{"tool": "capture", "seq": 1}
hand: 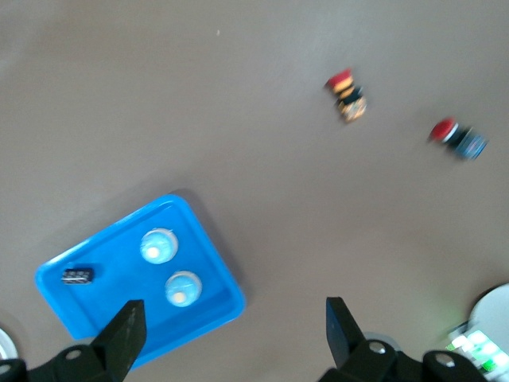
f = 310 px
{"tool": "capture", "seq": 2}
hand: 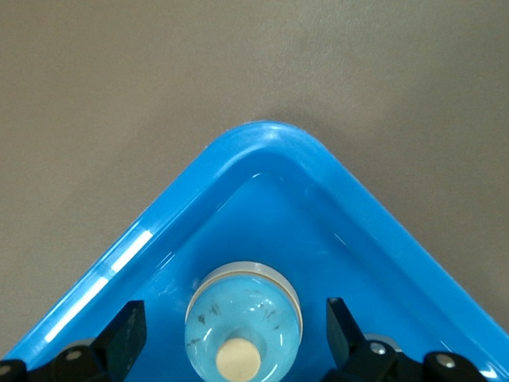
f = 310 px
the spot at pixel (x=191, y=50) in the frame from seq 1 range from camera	52.2 cm.
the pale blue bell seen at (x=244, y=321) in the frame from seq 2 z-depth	14.2 cm.
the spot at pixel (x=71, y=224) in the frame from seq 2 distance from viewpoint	18.1 cm.
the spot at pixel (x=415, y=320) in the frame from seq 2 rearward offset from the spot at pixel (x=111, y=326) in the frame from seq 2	5.3 cm.
